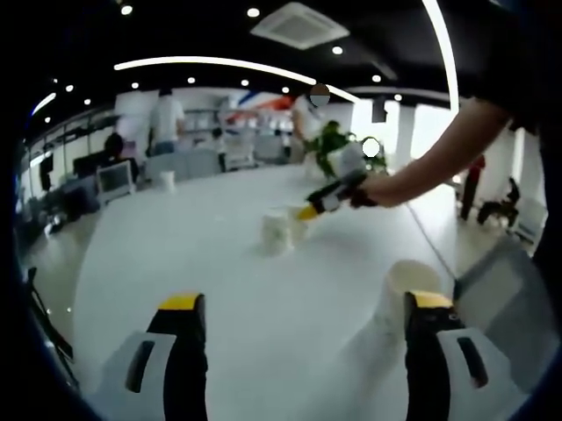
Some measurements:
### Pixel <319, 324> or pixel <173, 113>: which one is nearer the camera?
pixel <319, 324>

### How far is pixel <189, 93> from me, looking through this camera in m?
~3.37 meters

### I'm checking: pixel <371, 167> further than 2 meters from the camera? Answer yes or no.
no

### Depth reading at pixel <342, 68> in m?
~3.35 meters

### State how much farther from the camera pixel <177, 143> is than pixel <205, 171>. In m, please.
~0.80 meters

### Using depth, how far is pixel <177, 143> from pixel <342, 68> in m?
~3.90 meters

